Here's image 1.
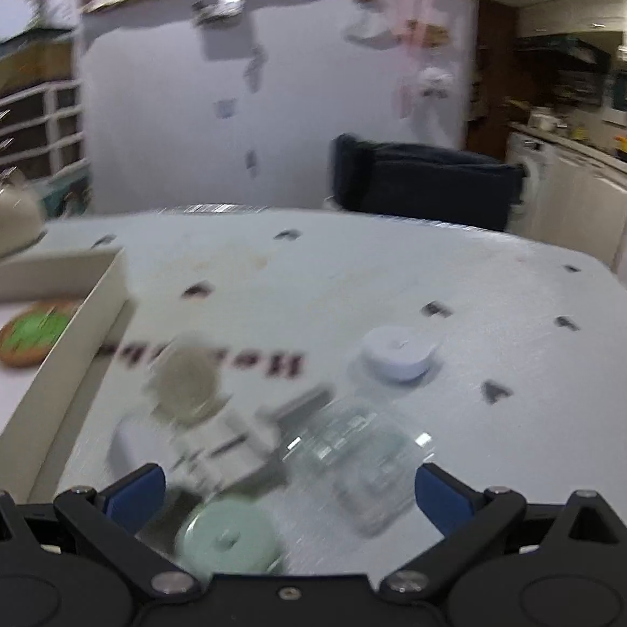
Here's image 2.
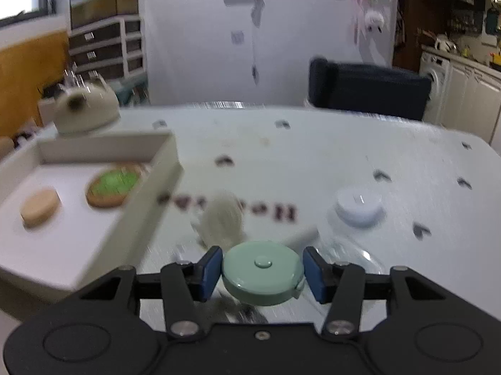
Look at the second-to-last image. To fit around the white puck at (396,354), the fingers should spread 5.8 cm.
